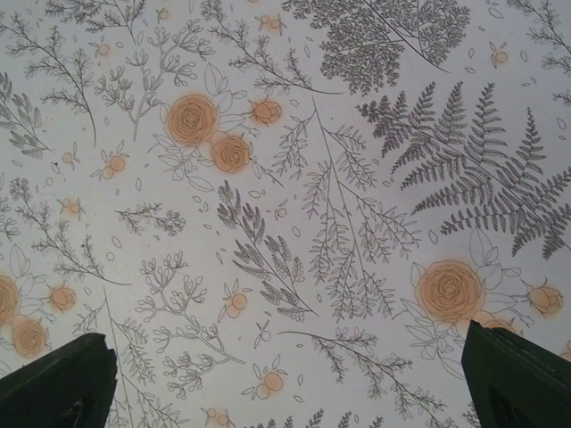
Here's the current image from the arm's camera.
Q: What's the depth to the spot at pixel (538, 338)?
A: ~0.232 m
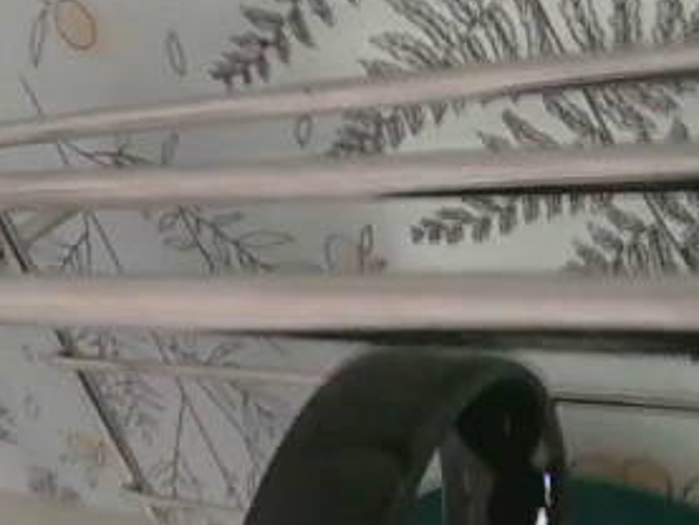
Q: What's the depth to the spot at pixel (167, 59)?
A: ~0.164 m
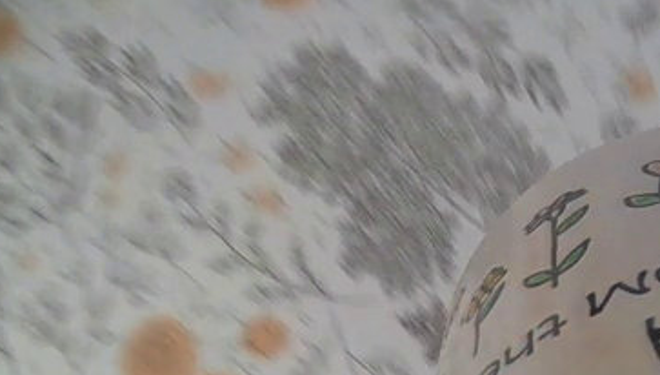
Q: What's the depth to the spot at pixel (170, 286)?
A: ~0.393 m
